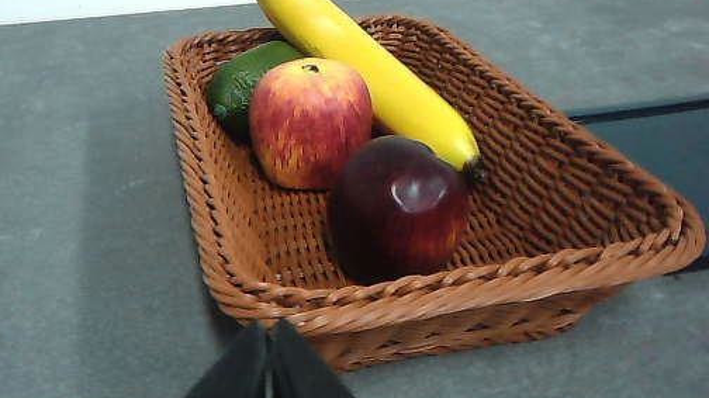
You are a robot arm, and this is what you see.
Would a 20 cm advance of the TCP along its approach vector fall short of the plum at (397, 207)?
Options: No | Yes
No
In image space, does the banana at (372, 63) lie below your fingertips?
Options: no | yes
no
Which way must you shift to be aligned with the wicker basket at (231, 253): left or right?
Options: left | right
left
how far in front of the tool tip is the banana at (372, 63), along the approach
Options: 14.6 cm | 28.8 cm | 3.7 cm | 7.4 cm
28.8 cm
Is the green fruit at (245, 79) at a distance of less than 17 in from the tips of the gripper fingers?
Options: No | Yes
Yes
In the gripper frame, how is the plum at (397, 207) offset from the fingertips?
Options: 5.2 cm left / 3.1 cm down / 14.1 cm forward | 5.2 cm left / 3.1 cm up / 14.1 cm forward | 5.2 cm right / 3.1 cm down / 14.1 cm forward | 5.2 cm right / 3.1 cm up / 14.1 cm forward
5.2 cm right / 3.1 cm down / 14.1 cm forward
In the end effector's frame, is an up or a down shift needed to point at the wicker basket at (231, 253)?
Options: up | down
down
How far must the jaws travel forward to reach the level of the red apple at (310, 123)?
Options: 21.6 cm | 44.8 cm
21.6 cm
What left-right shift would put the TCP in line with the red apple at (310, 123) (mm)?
20 mm right
